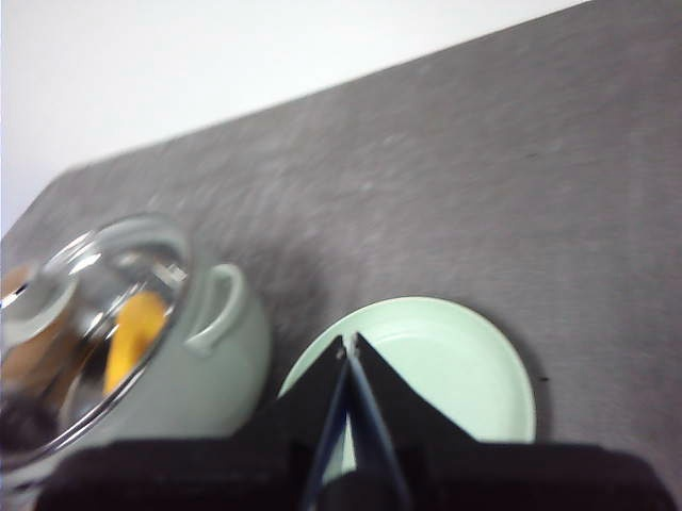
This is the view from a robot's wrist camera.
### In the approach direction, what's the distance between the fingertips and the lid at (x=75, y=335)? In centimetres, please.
29.6

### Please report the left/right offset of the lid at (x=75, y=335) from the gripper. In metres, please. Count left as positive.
0.267

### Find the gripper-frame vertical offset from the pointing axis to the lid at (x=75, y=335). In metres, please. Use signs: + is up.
-0.173

